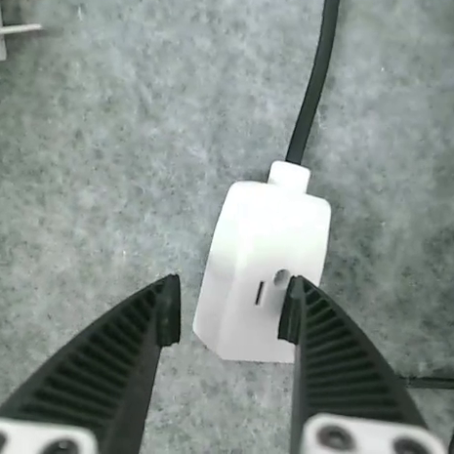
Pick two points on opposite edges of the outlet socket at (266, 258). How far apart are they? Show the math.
True span ≈ 6.0 cm
Endpoints: (241, 360), (290, 163)
Apparent span = √((290 - 241)² + (360 - 163)²) = 203 px
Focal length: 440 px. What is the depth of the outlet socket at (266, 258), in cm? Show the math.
Depth = focal length · true span / apparent span = 440 · 6.0 / 203 = 13.0 cm
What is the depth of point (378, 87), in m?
0.14
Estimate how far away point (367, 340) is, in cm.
10.0
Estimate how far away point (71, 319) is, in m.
0.15
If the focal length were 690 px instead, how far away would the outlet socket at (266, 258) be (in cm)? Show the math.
Depth = focal length · true span / apparent span = 690 · 6.0 / 203 = 20.4 cm
